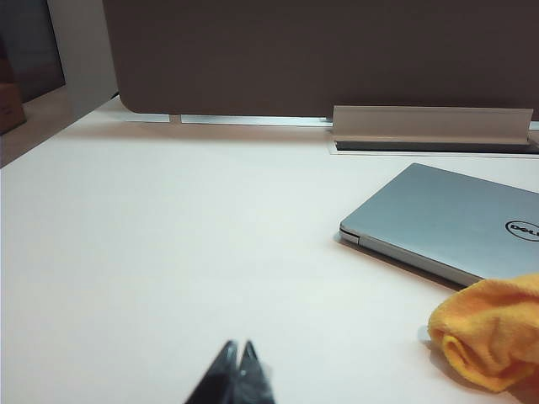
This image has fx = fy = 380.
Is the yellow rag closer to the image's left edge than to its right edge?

no

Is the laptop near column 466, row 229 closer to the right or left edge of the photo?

right

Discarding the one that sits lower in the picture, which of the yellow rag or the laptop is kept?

the laptop

